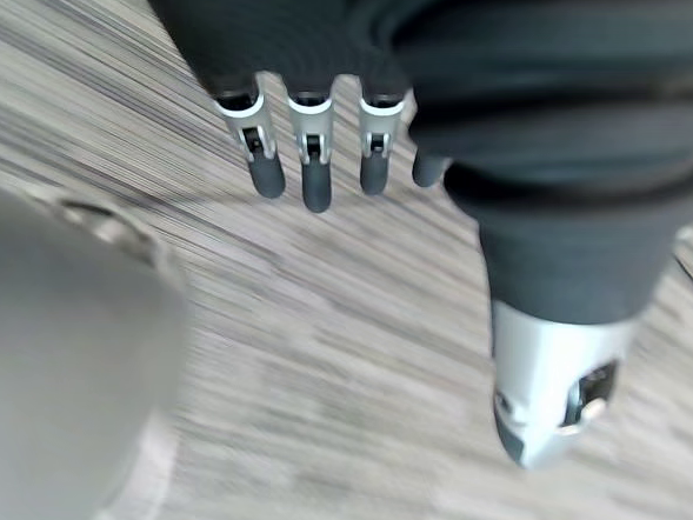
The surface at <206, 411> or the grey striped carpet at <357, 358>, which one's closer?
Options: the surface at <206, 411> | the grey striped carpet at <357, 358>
the surface at <206, 411>
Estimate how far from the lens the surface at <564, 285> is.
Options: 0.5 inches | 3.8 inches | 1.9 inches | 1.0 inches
3.8 inches
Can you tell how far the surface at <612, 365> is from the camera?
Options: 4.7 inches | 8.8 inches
4.7 inches
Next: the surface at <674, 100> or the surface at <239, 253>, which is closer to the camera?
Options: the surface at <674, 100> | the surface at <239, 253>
the surface at <674, 100>
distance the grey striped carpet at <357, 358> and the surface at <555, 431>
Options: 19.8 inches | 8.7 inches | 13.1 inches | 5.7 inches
19.8 inches
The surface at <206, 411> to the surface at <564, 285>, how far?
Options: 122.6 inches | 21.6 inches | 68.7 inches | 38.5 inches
21.6 inches
